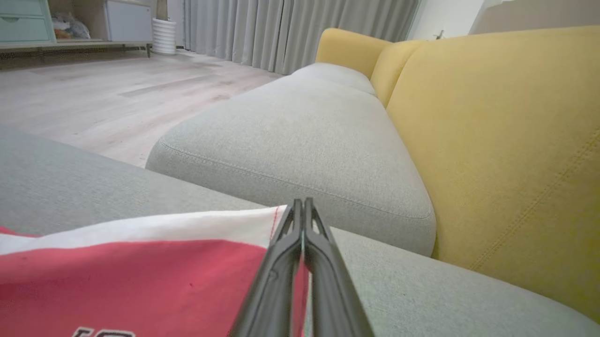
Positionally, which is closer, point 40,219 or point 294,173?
point 40,219

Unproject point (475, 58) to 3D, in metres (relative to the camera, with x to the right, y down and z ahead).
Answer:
(0.407, -0.301, 0.521)

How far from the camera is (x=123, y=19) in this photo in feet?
6.57

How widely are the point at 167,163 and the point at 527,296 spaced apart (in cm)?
53.6

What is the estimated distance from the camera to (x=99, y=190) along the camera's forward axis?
0.22 m

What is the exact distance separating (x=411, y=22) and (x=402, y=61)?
215.6cm

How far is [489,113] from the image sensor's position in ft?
1.32

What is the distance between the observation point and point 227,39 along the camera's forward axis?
10.488 feet

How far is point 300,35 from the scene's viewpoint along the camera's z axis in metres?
3.04

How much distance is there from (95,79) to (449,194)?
2.19 meters

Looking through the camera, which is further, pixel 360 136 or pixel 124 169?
pixel 360 136

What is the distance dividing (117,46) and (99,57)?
58.1 cm

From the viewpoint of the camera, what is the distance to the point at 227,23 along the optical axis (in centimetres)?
309.6

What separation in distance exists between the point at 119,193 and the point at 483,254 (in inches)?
19.16

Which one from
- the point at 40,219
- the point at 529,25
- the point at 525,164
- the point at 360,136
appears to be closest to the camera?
the point at 40,219

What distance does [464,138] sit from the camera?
0.45 metres

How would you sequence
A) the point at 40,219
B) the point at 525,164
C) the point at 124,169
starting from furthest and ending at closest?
the point at 525,164 → the point at 124,169 → the point at 40,219

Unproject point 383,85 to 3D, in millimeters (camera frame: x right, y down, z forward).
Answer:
(512, -628, 1420)

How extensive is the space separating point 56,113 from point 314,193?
4.757ft

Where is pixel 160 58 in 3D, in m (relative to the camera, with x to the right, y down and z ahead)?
(-1.554, -1.434, 2.521)

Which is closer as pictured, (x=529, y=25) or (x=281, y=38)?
(x=529, y=25)

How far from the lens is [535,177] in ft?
0.95

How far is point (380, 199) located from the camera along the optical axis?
0.39 meters
